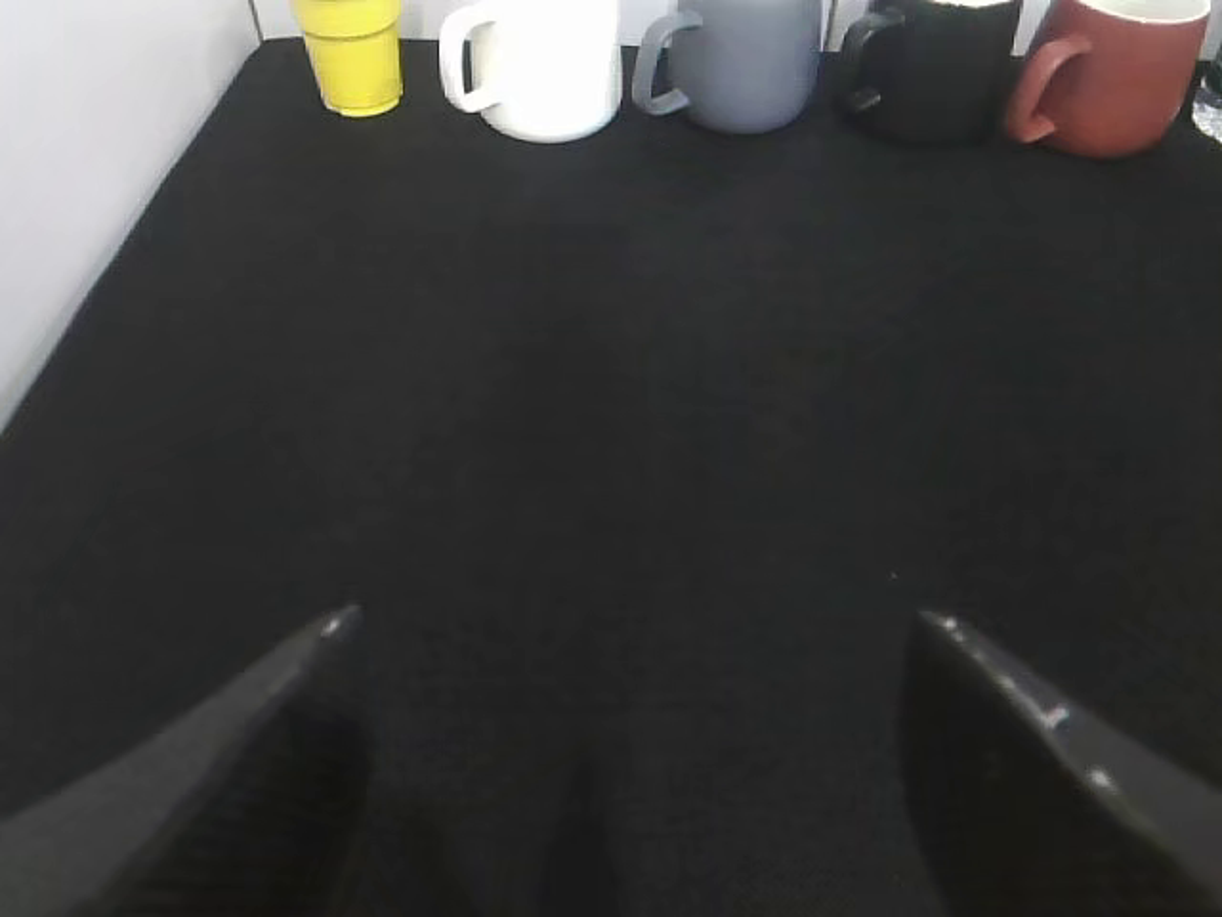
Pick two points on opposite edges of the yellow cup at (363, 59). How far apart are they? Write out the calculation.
Physical span ≈ 5.1 cm
Edges: (310, 59), (400, 59)
Span in the image = 400 − 310 = 90 px
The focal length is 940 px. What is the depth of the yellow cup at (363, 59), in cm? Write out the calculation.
Distance = focal length × physical span / span in the image = 940 × 5.1 / 90 = 53.3 cm
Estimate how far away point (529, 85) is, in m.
0.52
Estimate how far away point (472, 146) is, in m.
0.53
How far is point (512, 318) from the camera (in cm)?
43.2
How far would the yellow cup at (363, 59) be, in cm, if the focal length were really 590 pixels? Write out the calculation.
Distance = focal length × physical span / span in the image = 590 × 5.1 / 90 = 33.4 cm
